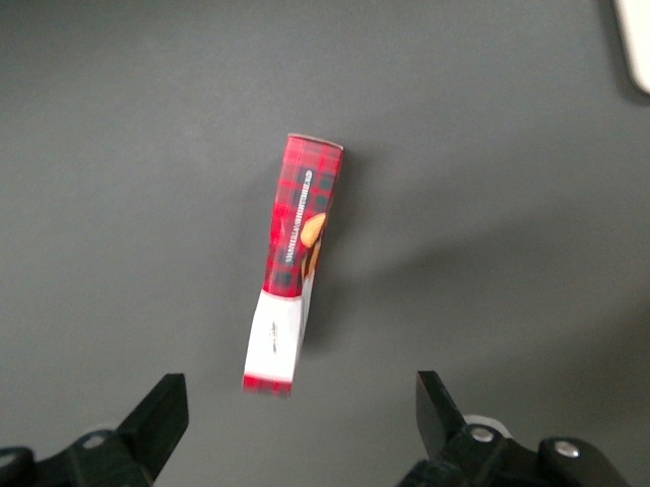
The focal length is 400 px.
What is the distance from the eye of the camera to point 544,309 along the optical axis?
0.417m

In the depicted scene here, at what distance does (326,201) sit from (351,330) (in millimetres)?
181

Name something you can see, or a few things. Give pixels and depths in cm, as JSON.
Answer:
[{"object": "red cookie box", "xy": [294, 264], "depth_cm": 29.9}]

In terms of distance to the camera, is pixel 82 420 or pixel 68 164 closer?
pixel 68 164

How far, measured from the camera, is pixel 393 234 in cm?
39.9

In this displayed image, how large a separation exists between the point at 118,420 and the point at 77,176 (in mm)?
278

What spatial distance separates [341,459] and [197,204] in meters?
0.335

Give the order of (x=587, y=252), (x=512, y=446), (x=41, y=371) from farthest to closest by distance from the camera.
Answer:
(x=41, y=371) > (x=587, y=252) > (x=512, y=446)

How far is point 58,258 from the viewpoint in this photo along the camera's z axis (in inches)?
16.04

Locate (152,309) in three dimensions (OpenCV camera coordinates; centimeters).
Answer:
(-18.7, 6.6, 42.0)

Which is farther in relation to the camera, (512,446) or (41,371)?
(41,371)

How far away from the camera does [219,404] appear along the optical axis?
44.7 centimetres

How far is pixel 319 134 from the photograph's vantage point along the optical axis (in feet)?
1.234

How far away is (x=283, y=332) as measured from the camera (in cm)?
30.9

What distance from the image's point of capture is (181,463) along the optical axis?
18.37 inches

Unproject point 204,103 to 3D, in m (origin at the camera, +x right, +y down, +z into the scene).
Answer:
(-0.116, -0.137, 0.371)

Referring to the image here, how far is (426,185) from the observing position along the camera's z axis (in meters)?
0.387

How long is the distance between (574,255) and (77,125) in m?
0.510
